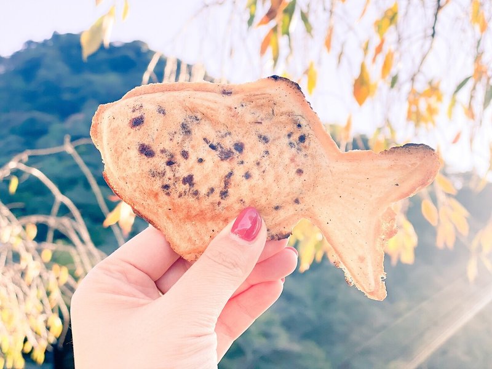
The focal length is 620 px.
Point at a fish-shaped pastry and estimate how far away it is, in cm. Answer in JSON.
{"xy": [255, 169], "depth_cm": 26.4}
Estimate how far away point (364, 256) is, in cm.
27.2
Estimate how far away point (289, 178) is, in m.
0.266
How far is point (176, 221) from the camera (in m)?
0.273
